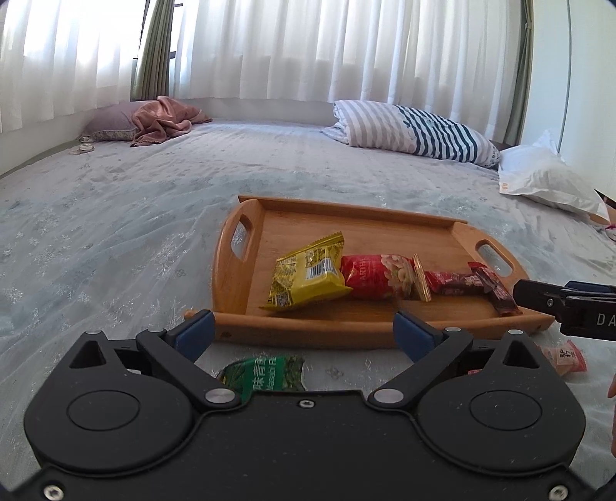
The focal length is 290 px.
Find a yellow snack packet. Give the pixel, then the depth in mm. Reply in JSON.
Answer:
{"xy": [308, 276], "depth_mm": 235}

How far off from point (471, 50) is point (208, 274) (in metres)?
1.948

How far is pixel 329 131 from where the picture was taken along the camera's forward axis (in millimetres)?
1288

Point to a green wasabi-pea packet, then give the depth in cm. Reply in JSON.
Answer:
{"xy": [266, 375], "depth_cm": 16.2}

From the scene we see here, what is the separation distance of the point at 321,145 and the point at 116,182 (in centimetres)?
75.2

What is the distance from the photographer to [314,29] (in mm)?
1287

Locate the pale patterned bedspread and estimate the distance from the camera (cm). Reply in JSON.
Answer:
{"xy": [115, 230], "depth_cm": 30.7}

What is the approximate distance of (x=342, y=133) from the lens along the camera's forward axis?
1193 millimetres

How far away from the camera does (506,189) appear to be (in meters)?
0.856

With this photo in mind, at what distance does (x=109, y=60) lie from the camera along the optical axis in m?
0.877

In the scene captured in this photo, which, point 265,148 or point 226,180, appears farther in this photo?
point 265,148

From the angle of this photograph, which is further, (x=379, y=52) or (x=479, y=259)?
(x=379, y=52)

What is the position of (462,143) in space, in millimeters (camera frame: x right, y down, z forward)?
(773, -495, 1224)

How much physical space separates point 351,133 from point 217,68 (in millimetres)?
931

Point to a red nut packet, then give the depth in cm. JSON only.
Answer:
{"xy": [379, 275], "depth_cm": 24.6}

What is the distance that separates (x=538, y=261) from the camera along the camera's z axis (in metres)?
0.368

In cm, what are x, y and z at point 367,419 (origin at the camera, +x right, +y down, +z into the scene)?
(1.3, 3.8, 5.3)

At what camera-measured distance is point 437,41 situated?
128.2 cm

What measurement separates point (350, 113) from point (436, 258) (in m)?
0.995

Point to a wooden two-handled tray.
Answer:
[432, 316]

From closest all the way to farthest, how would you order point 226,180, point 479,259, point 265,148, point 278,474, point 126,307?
1. point 278,474
2. point 126,307
3. point 479,259
4. point 226,180
5. point 265,148

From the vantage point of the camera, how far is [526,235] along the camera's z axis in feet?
1.493
